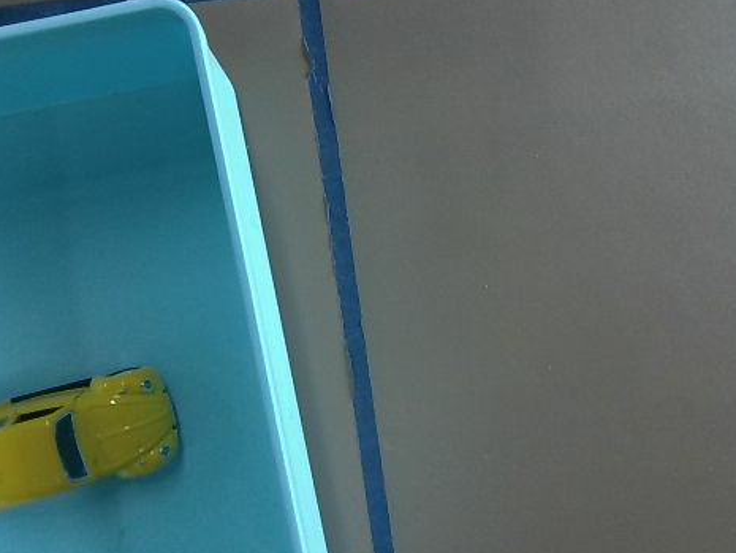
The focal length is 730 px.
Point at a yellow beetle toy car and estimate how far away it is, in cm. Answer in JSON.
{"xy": [27, 447], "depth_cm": 32.1}
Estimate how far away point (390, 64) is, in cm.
36.3
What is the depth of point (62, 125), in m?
0.353
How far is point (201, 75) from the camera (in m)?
0.255
